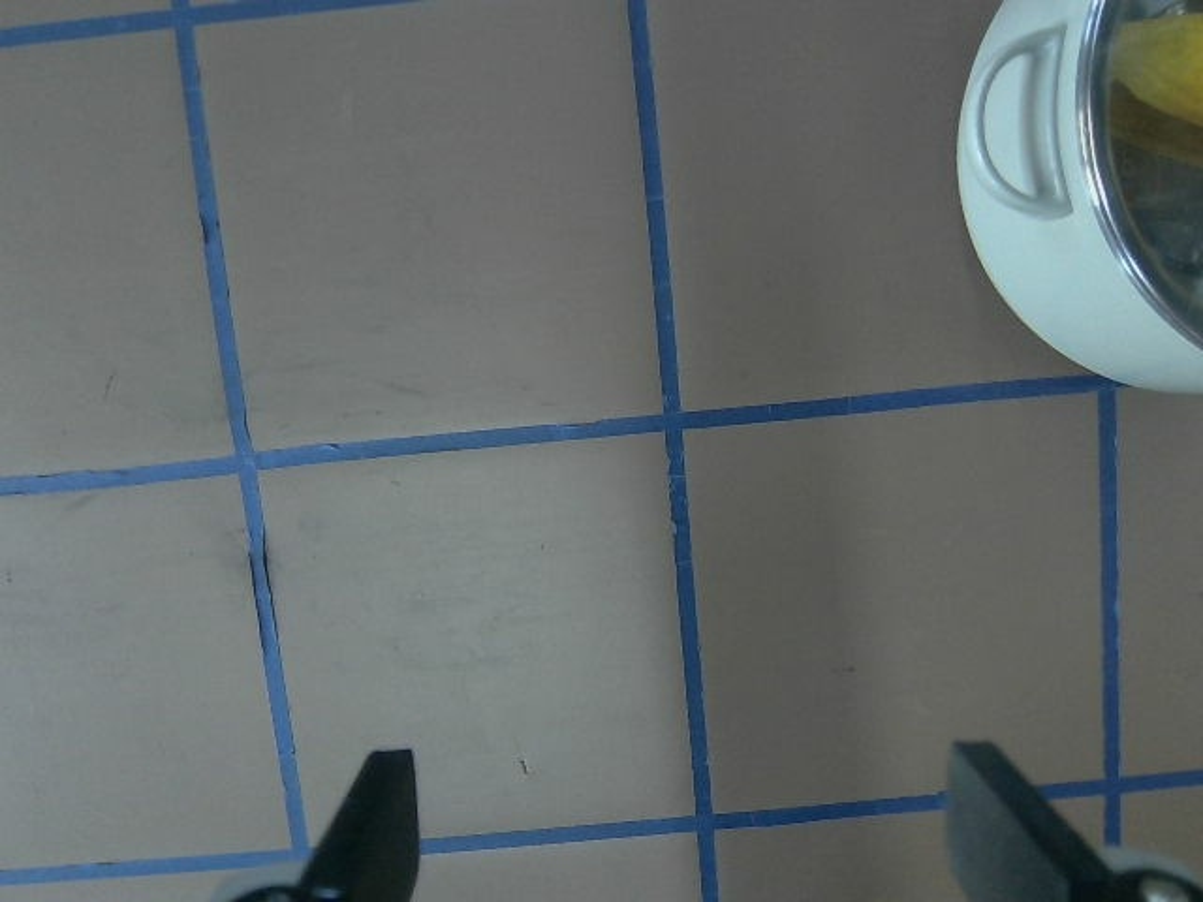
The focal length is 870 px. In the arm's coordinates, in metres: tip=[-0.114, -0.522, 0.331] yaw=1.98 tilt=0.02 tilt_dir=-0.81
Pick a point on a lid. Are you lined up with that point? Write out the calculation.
Lid: at (1141, 55)
Going straight down, the gripper lands at: (638, 490)
Gap right in the image ≈ 0.223 m
Gap up in the image ≈ 0.206 m
Image right, in the arm's axes = (cos(yaw), sin(yaw)) = (cos(1.98), sin(1.98)) = (-0.398, 0.917)
Image up, in the arm's axes = (-sin(yaw), cos(yaw)) = (-0.917, -0.398)
Move = gap right · image right + gap up · image up = 0.223 · (-0.398, 0.917) + 0.206 · (-0.917, -0.398) = (-0.278, 0.123) m
Target = tip + move = (-0.114, -0.522) + (-0.278, 0.123) = (-0.392, -0.399) m
Length of the move = √((-0.278)² + 0.123²) = 0.304 m
Lined up (within 0.02 m)? 0.304 ≥ 0.02, so no
